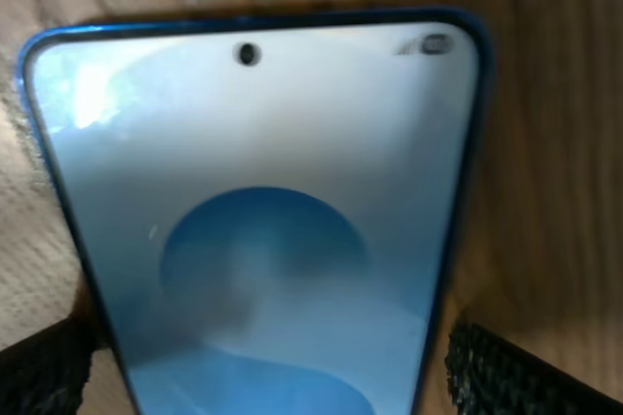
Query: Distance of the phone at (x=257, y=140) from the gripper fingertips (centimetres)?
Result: 5.4 centimetres
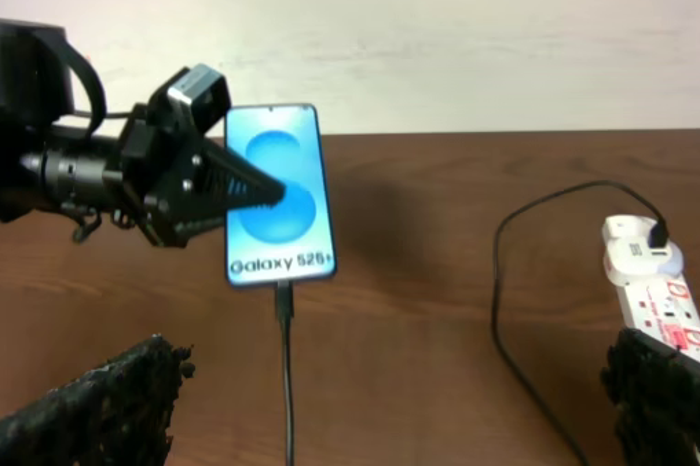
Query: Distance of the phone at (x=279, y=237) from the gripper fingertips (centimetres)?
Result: 22.7 centimetres
